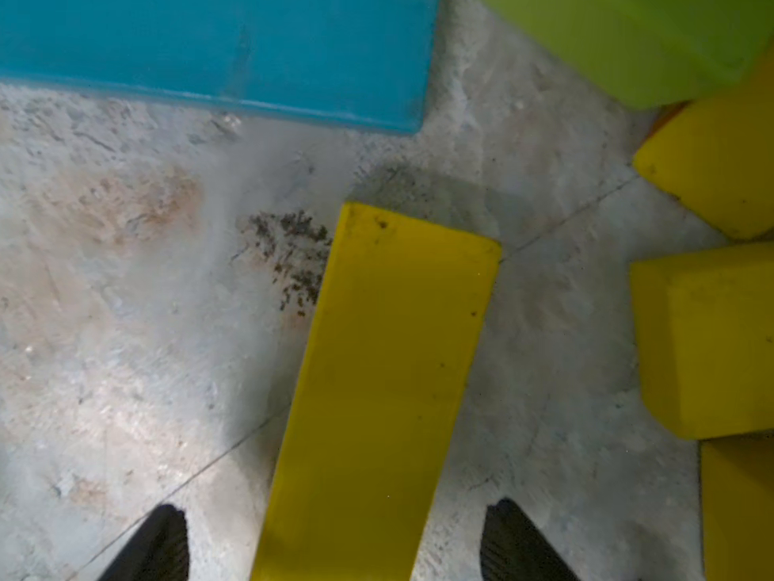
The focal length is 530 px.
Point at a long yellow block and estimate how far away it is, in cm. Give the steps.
Position in the image: (412, 273)
Edges: (284, 440), (436, 482)
Size in pixels = √((436 − 284)² + (482 − 440)²) = 158 px
True size ≈ 2.8 cm
Distance from the camera = focal length × true size / size in pixels = 530 × 2.8 / 158 = 9.4 cm
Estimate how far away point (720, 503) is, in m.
0.10
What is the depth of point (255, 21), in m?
0.09
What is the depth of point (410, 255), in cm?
9.3
